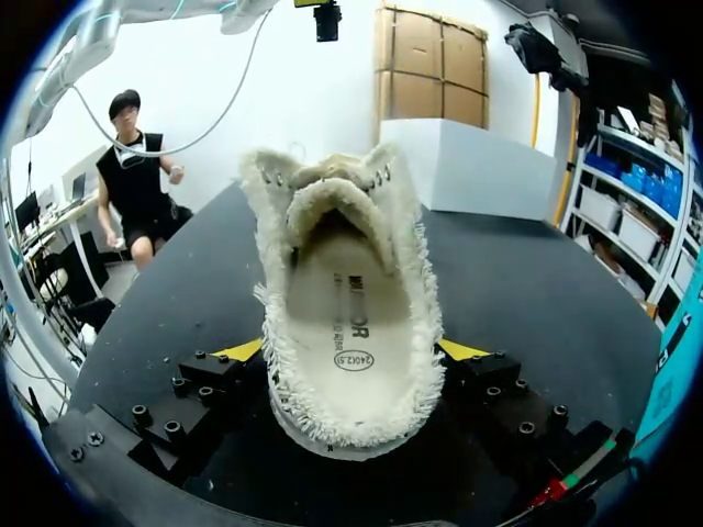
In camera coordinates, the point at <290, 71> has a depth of 1.037 metres.
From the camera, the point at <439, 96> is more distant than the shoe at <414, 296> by 1.032 metres.
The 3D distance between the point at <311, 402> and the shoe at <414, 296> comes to 0.057 metres.
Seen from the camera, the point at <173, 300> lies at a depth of 0.145 metres.
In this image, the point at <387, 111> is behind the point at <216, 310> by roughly 1.016 metres.
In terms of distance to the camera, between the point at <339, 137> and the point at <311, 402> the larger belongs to the point at <339, 137>.
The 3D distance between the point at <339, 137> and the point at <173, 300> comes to 1.410 metres.
